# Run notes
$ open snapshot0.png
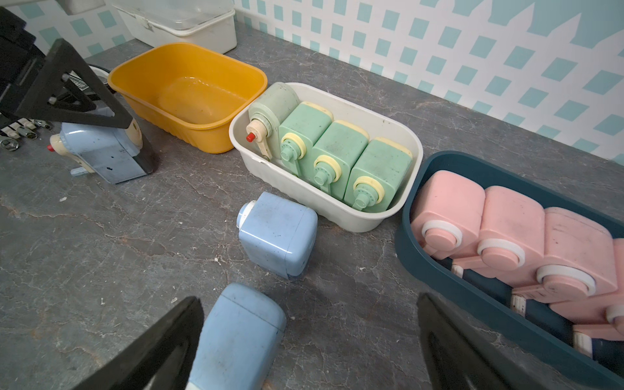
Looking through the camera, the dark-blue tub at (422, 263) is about 217 millimeters away.
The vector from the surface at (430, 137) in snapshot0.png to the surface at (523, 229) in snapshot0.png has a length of 228 millimeters.
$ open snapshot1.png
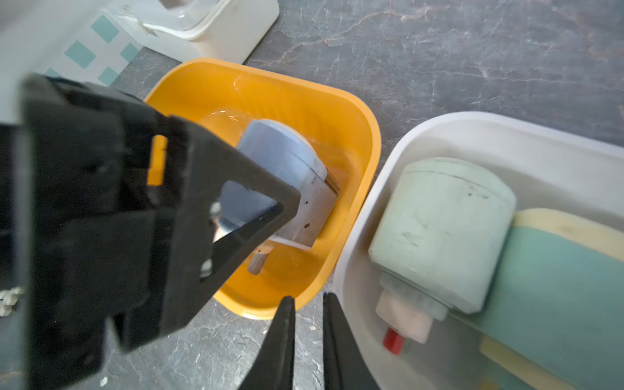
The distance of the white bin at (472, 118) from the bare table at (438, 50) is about 142 millimeters.
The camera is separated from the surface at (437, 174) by 112 millimeters.
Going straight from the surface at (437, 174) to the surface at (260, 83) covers 178 millimeters.
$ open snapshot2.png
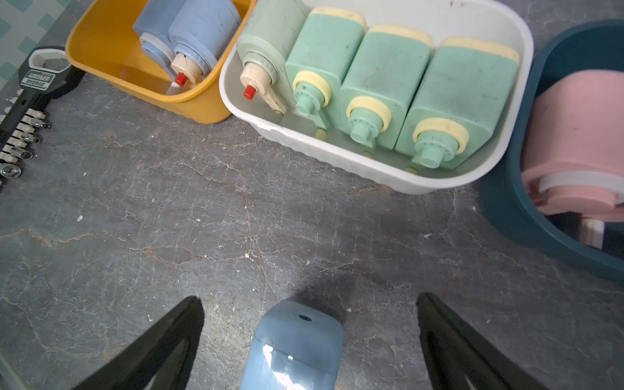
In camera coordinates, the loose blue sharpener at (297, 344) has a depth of 126 millimeters.
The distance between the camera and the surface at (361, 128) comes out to 172 millimeters.
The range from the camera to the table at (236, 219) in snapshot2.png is 241 millimeters.
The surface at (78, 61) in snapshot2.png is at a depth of 286 millimeters.
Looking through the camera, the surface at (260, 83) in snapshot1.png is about 216 millimeters away.
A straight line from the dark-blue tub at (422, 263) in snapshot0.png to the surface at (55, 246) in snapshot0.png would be 423 millimeters long.
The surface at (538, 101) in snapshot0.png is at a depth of 409 millimeters.
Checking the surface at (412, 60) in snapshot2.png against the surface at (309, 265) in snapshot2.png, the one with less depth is the surface at (412, 60) in snapshot2.png.
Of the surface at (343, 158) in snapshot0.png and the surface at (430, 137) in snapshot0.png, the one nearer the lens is the surface at (343, 158) in snapshot0.png.
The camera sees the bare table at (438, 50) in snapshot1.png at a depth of 242 millimeters.
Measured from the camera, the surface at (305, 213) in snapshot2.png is 228 millimeters away.
